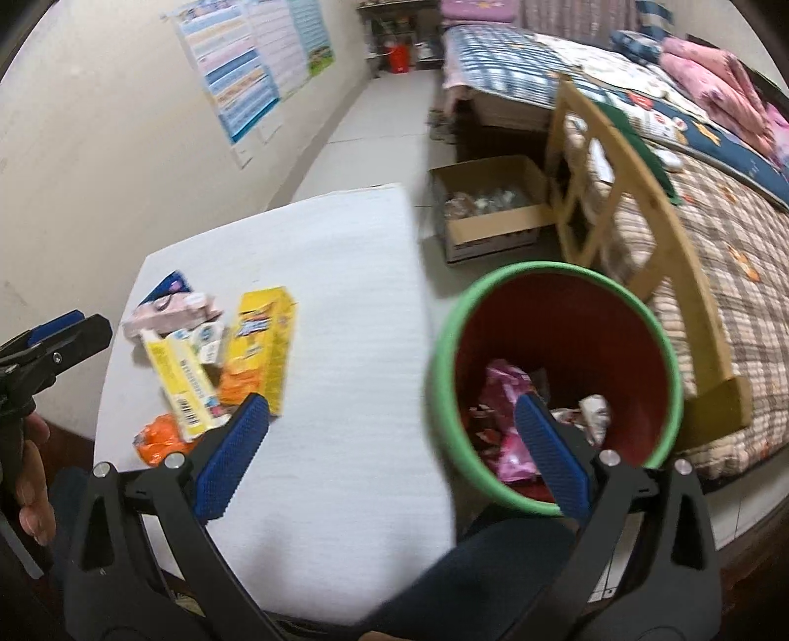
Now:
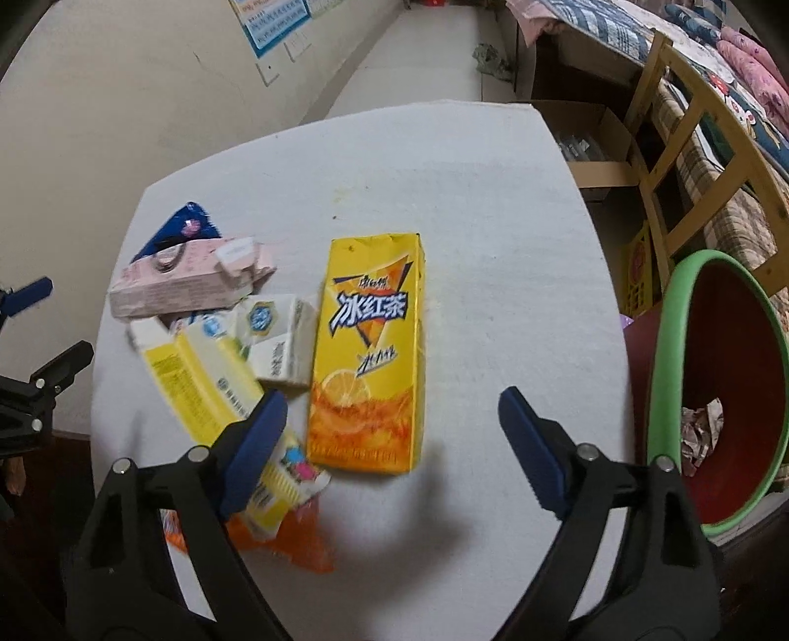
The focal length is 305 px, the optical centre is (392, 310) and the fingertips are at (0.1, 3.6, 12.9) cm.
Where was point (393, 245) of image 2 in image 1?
[269, 294]
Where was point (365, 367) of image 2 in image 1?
[247, 355]
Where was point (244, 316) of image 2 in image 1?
[198, 333]
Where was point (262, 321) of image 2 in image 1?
[206, 335]
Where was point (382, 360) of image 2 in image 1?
[255, 351]
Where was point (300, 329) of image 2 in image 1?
[225, 339]
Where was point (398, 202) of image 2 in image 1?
[290, 268]
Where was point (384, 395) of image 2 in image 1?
[253, 367]
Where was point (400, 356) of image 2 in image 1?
[263, 348]
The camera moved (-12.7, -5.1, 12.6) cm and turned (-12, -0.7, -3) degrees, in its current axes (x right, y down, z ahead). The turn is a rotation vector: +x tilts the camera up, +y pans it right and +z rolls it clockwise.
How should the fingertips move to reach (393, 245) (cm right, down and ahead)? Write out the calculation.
Match in image 1: (269, 294)
Lens distortion: too large to triangulate
Depth ≈ 17.5 cm
Right of the camera = (x - centre x) * depth / focal length = (393 - 392) * 17.5 / 305 = 0.1 cm
Down from the camera = (y - centre y) * depth / focal length = (245 - 310) * 17.5 / 305 = -3.7 cm
Offset = (right, down, depth) - fingertips = (0.1, -3.7, 17.5) - (0.1, 3.6, 12.9) = (0.0, -7.3, 4.6) cm
Between the fingers? no
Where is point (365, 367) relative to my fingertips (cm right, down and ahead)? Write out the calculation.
Match in image 1: (247, 355)
Lens distortion: too large to triangulate
Depth ≈ 15.3 cm
Right of the camera = (x - centre x) * depth / focal length = (365 - 392) * 15.3 / 305 = -1.4 cm
Down from the camera = (y - centre y) * depth / focal length = (367 - 310) * 15.3 / 305 = 2.9 cm
Offset = (right, down, depth) - fingertips = (-1.4, 2.9, 15.3) - (0.1, 3.6, 12.9) = (-1.5, -0.7, 2.4) cm
Between the fingers? no
